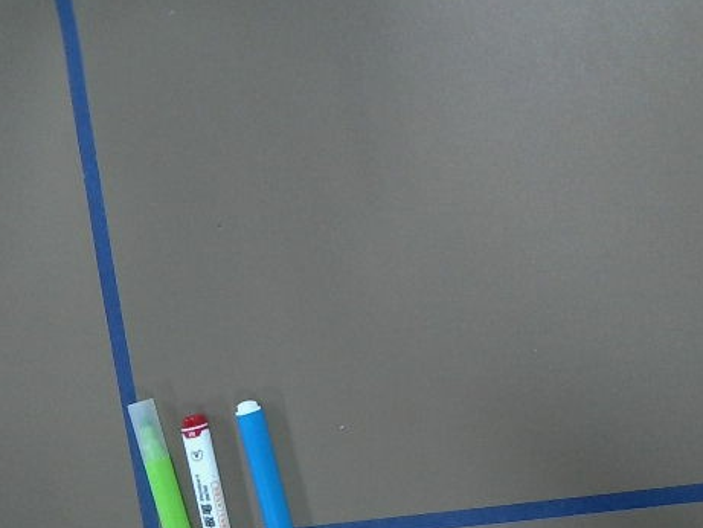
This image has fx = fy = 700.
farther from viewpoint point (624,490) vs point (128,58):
point (128,58)
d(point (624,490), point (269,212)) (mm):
253
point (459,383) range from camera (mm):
391
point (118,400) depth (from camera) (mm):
430
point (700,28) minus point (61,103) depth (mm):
-69
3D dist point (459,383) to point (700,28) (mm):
231
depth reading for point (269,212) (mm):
414
